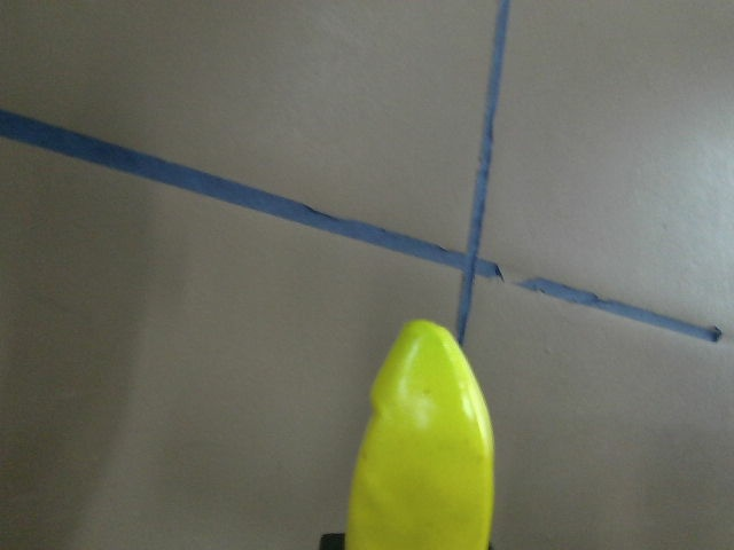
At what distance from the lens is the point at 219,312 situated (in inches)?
9.75

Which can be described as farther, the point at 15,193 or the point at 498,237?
the point at 498,237

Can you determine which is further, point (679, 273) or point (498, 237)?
point (679, 273)

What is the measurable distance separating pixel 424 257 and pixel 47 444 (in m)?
0.20

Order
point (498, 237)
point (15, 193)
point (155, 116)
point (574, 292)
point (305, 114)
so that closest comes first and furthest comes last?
point (15, 193) → point (155, 116) → point (305, 114) → point (498, 237) → point (574, 292)

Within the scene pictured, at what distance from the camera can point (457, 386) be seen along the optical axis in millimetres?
141

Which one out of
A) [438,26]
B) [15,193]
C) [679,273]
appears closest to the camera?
[15,193]

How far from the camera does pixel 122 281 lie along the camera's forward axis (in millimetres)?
226

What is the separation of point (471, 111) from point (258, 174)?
14.5 cm

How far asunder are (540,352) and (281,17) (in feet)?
0.85

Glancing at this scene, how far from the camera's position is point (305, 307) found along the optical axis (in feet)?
0.89

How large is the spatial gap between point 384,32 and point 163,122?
0.434ft

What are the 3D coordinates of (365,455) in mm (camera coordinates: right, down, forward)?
(-1, 45, 136)

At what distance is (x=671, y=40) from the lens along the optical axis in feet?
1.44

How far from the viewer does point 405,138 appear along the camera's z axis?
0.30m

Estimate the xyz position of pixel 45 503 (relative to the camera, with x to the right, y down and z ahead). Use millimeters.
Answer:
(-129, 91, 213)

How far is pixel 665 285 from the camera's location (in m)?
0.44

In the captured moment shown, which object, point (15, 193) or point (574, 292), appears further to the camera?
point (574, 292)

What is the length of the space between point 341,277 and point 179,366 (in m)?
0.09

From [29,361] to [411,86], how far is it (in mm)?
231

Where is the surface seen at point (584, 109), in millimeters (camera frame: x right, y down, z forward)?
(154, -120, 380)

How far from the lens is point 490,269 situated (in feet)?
1.10

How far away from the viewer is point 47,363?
21.2 centimetres
